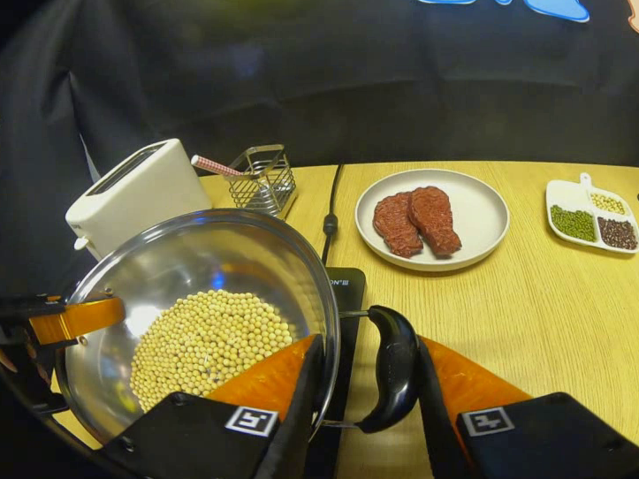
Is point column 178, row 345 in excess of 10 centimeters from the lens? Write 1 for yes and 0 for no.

1

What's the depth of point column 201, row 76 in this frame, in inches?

18.8

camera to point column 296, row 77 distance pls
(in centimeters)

46.6

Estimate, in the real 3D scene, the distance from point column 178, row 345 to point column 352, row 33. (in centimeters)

56.1

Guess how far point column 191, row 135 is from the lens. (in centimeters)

57.3

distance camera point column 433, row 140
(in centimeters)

49.0

